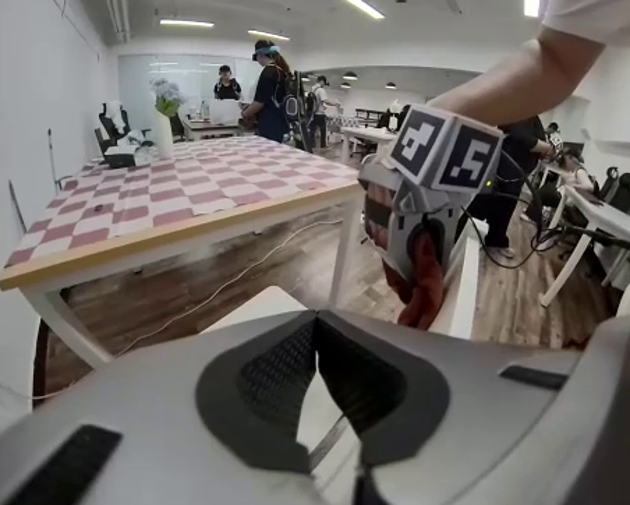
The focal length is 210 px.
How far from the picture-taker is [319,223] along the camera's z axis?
1.693m

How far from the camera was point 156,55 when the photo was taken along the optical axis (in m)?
2.248

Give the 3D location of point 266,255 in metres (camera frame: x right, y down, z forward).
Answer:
(-0.304, 0.027, 1.340)

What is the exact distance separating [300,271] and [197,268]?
0.618 metres

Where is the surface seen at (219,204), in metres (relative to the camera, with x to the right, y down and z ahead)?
(-0.207, -0.099, 0.423)

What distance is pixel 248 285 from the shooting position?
3.750 feet

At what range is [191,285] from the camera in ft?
3.553

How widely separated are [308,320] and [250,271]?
3.875 feet

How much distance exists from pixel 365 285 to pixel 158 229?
111.0cm

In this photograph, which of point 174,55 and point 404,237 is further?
point 174,55

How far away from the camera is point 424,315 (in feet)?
0.725

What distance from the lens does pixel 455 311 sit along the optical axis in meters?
0.154

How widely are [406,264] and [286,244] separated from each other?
49.29 inches

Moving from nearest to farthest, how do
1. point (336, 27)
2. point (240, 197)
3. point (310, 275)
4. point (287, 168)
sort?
point (240, 197) < point (287, 168) < point (310, 275) < point (336, 27)

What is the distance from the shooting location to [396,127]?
76.13 inches

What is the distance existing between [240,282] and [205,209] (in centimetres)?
81.4

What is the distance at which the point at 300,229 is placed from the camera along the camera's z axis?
5.277 ft

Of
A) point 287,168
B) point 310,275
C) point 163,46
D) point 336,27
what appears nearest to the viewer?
point 287,168

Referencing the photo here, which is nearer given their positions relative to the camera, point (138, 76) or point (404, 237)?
point (404, 237)

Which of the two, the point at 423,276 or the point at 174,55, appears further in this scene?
the point at 174,55

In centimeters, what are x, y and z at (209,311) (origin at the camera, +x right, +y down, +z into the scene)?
(-50.7, 30.4, 98.3)

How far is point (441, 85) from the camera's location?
9.472 feet

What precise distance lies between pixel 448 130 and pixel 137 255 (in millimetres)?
470
